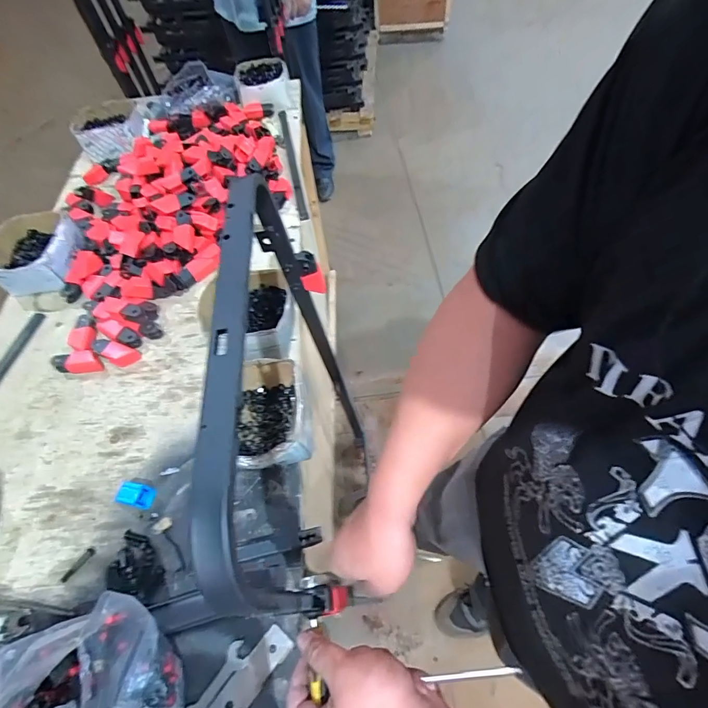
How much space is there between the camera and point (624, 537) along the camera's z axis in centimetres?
22.8

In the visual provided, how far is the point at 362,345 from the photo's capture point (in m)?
1.645

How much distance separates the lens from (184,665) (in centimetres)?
49.5

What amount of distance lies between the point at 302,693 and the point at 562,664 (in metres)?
0.237

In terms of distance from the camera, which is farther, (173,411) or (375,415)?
(375,415)

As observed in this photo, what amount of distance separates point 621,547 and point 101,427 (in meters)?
0.743

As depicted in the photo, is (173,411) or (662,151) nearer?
(662,151)

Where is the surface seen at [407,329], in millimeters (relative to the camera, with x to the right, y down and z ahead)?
(229, -103, 1733)

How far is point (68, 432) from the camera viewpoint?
69.3cm

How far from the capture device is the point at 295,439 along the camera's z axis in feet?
1.871

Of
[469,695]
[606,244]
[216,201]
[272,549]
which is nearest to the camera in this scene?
[606,244]

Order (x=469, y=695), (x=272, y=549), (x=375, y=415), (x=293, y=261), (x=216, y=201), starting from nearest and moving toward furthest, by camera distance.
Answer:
1. (x=272, y=549)
2. (x=293, y=261)
3. (x=216, y=201)
4. (x=469, y=695)
5. (x=375, y=415)

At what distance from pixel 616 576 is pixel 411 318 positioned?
5.105 ft

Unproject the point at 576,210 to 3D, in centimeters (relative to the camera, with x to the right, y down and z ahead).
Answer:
(13.9, -9.0, 25.6)

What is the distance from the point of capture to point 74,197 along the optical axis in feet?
3.495

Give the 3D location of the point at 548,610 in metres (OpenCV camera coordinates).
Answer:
(0.130, 0.171, 0.272)

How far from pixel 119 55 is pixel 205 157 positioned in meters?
1.137

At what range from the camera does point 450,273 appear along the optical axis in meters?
1.897

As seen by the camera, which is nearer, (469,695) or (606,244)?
(606,244)

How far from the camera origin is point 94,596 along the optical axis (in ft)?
1.813

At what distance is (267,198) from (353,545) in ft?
1.467

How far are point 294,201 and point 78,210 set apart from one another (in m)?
0.583

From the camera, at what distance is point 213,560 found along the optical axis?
30.7cm
